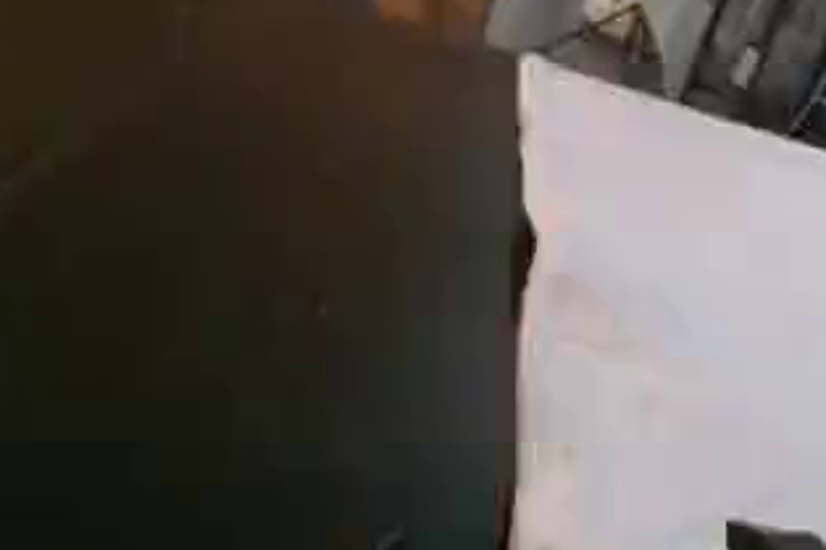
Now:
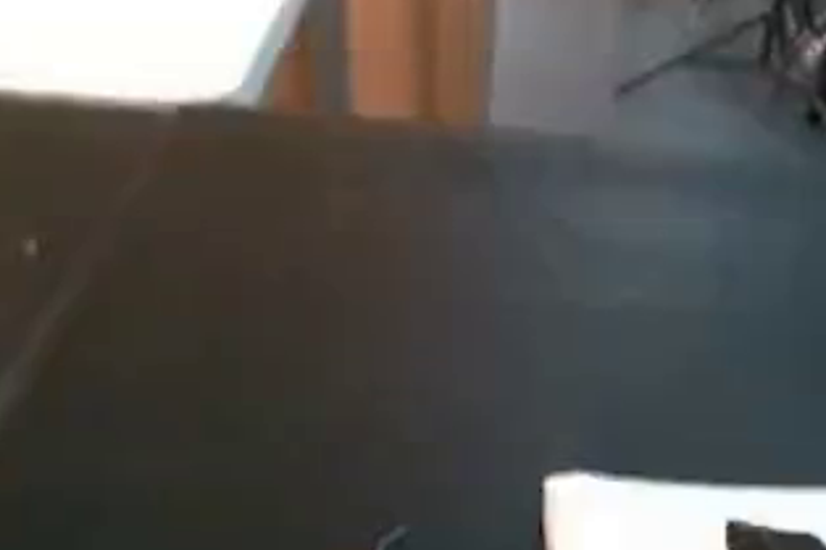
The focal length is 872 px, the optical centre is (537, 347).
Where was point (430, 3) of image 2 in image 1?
[437, 14]
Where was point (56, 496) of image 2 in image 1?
[192, 106]
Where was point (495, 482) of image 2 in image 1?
[434, 165]
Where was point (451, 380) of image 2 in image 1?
[418, 127]
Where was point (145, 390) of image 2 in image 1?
[242, 84]
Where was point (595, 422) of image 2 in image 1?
[497, 162]
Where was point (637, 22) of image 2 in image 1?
hidden
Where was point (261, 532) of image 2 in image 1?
[303, 146]
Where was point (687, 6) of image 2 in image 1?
hidden
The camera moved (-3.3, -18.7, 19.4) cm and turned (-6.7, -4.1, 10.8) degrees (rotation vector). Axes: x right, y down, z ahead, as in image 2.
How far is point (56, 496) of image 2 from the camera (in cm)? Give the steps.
Same point in image 1: (192, 106)
Lens distortion: small
Without the rotation = (192, 106) rotated by (6.7, 4.1, -10.8) degrees = (203, 66)
Disparity in y = 66 - 496 = -430 px
Pixels from centre = 66 - 347 = -281 px
Depth = (focal length × move down - pixels from centre × move ahead) / disparity = (872 × (-18.7) - (-281) × 19.4) / (-430) = (-16306.4 - (-5451.4)) / (-430) = -10855 / (-430) = 25.2 cm
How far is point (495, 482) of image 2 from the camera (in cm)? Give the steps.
Same point in image 1: (434, 165)
Lens distortion: small
Without the rotation = (434, 165) rotated by (6.7, 4.1, -10.8) degrees = (452, 75)
Disparity in y = 75 - 482 = -407 px
Pixels from centre = 75 - 347 = -272 px
Depth = (focal length × move down - pixels from centre × move ahead) / disparity = (872 × (-18.7) - (-272) × 19.4) / (-407) = (-16306.4 - (-5276.8)) / (-407) = -11029.6 / (-407) = 27.1 cm
